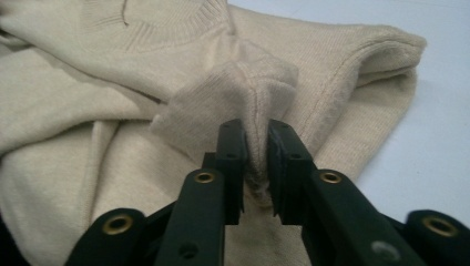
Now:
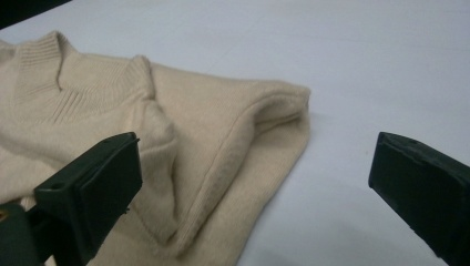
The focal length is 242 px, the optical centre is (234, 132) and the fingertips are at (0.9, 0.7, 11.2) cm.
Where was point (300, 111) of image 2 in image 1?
[413, 65]
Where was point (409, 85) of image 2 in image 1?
out of view
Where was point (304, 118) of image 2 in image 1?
[411, 74]
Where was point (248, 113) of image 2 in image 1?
[358, 57]
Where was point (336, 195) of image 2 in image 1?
[451, 164]
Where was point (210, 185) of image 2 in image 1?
[312, 132]
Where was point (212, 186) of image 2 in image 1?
[314, 134]
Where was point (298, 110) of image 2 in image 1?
[412, 62]
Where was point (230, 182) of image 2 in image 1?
[328, 133]
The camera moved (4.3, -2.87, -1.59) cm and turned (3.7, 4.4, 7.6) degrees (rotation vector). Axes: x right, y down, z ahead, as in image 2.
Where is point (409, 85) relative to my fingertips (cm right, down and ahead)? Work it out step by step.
Same point in image 1: out of view, so can't triangulate
Depth ≈ 21.7 cm
Right of the camera ≈ 15.9 cm
Down from the camera ≈ -4.3 cm
From the fingertips = (right, down, depth) - fingertips = (15.9, -4.3, 21.7) - (0.9, 0.7, 11.2) = (15.0, -5.0, 10.5) cm
Would the fingertips close on that exact spot? no
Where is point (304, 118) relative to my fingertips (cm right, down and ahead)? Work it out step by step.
Same point in image 1: (411, 74)
Lens distortion: small
Without the rotation = (411, 74) rotated by (-3.7, -4.4, -7.6) degrees = (374, 73)
Disparity in x = 374 - 304 = 70 px
Pixels from centre = 374 - 234 = 140 px
Depth = (focal length · move right - pixels from centre · move ahead) / disparity = (242 · 4.3 - 140 · (-1.59)) / 70 = (1040.6 - (-222.6)) / 70 = 1263.2 / 70 = 18.0 cm
Right of the camera = (x - centre x) · depth / focal length = (304 - 234) · 18.0 / 242 = 5.2 cm
Down from the camera = (y - centre y) · depth / focal length = (118 - 132) · 18.0 / 242 = -1.0 cm
From the fingertips = (right, down, depth) - fingertips = (5.2, -1.0, 18.0) - (0.9, 0.7, 11.2) = (4.3, -1.7, 6.8) cm
Would the fingertips close on that exact spot? no
